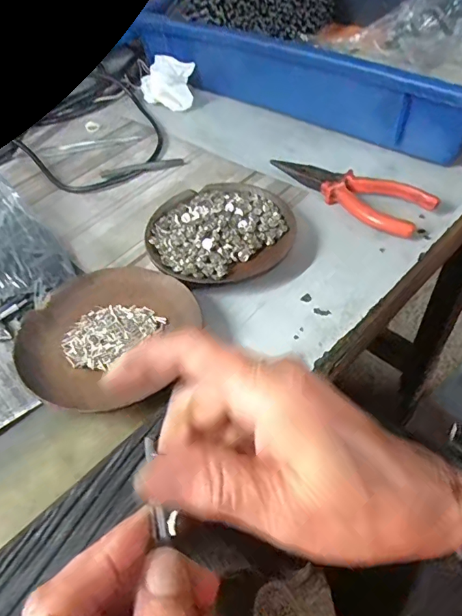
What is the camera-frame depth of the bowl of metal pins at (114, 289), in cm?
29.9
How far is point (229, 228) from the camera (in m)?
0.349
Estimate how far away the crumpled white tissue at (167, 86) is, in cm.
51.8
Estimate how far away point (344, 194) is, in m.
0.381
